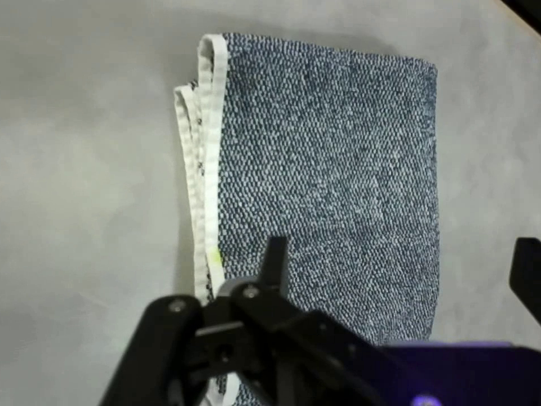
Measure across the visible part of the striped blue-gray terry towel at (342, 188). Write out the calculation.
Actual size ≈ 18.9 cm
Edge pixels: (188, 190), (436, 187)
Size in pixels = sqrt((436 - 188)^2 + (190 - 187)^2) = 248 px
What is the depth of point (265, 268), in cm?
13.1
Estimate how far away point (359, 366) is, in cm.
8.1
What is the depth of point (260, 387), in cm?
10.9
